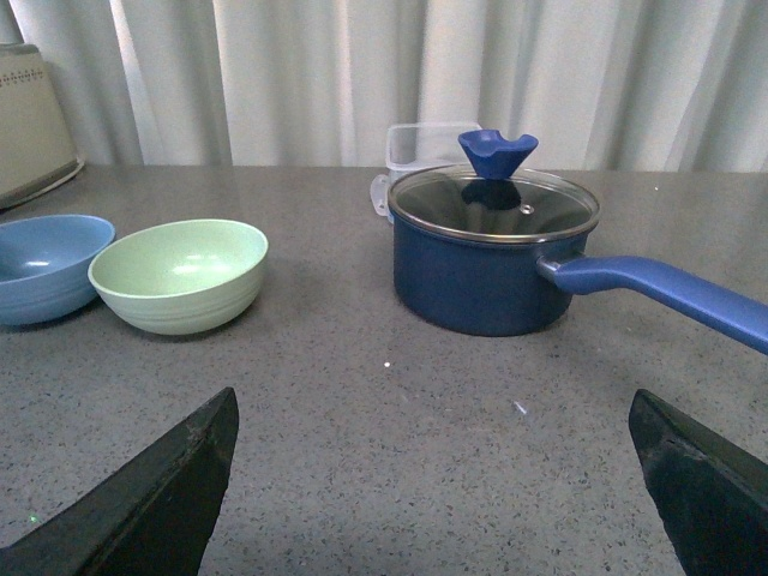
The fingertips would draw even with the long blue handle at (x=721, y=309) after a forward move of 0.13 m.
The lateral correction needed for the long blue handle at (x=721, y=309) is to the right.
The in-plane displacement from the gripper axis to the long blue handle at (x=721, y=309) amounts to 0.16 m right and 0.06 m down.
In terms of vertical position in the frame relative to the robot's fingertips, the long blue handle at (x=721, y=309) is further up.
